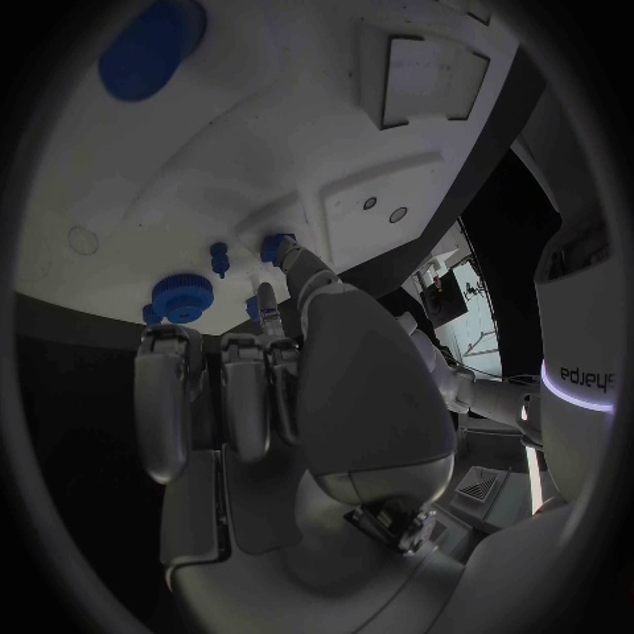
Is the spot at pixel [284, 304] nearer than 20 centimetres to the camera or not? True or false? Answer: False.
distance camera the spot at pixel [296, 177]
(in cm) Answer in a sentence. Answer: Relative to the camera, the spot at pixel [296, 177] sits at a depth of 10.4 centimetres.
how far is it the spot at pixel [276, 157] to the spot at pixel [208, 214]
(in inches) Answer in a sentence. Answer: The spot at pixel [276, 157] and the spot at pixel [208, 214] sit about 2.1 inches from each other.
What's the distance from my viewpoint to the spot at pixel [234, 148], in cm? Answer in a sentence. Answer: Seen from the camera, the spot at pixel [234, 148] lies at a depth of 7.0 centimetres.
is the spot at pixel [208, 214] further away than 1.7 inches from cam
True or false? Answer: True.
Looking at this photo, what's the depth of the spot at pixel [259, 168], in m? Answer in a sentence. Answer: The range from the camera to the spot at pixel [259, 168] is 0.088 metres.
